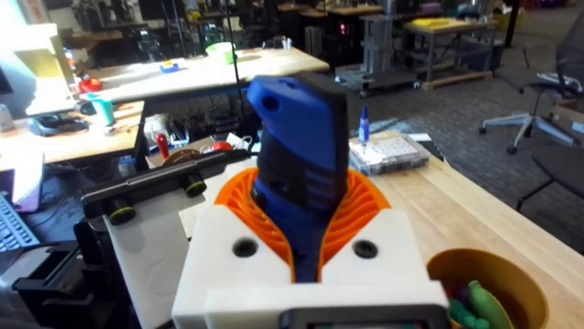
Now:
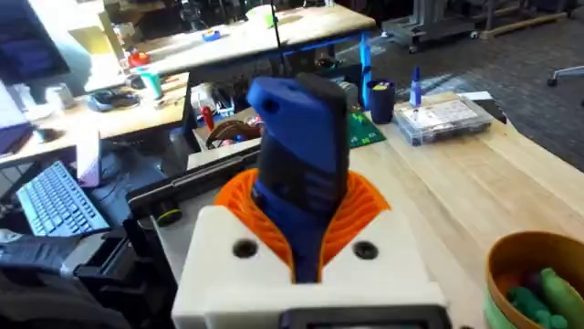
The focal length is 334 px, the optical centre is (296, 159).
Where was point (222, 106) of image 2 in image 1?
[176, 138]
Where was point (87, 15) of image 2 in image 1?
[36, 38]
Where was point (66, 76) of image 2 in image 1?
[6, 97]
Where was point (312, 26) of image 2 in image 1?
[270, 65]
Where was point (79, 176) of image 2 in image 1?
[16, 200]
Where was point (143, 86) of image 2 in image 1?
[94, 112]
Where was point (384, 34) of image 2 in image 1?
[337, 79]
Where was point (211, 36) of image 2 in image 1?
[169, 68]
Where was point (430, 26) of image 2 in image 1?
[378, 74]
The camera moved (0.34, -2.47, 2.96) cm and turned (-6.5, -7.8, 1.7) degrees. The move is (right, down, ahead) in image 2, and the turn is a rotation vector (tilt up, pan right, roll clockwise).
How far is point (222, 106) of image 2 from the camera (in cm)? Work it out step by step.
In image 1: (176, 138)
Lens distortion: small
With the camera's turn undone = (176, 138) rotated by (6.5, 7.8, -1.7) degrees = (223, 104)
Disparity in y = 104 − 106 = -2 px, too small to triangulate
Depth ≈ 249.4 cm
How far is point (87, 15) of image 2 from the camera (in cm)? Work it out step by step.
In image 1: (36, 38)
Lens distortion: small
With the camera's turn undone = (36, 38) rotated by (6.5, 7.8, -1.7) degrees = (89, 14)
Disparity in x = 89 − 87 = 2 px, too small to triangulate
Depth ≈ 200.1 cm
